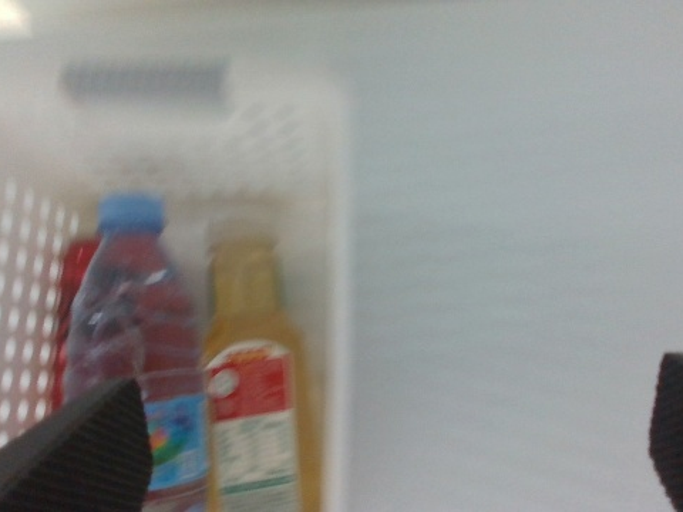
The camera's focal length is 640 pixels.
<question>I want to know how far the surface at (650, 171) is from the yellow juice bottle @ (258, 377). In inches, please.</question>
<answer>I'd say 11.7 inches.</answer>
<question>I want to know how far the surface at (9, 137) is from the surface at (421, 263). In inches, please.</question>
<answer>I'd say 9.7 inches.</answer>
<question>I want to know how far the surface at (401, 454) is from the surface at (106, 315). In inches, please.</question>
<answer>I'd say 8.0 inches.</answer>
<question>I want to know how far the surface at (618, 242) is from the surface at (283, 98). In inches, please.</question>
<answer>I'd say 9.8 inches.</answer>
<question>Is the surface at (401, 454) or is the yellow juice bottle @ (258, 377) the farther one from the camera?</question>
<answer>Looks like the surface at (401, 454).</answer>
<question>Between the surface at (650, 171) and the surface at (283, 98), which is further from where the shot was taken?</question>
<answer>The surface at (650, 171) is more distant.</answer>
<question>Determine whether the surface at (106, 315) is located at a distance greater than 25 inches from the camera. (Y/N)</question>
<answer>N</answer>
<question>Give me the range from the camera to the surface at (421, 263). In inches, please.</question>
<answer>Depth: 16.8 inches.</answer>
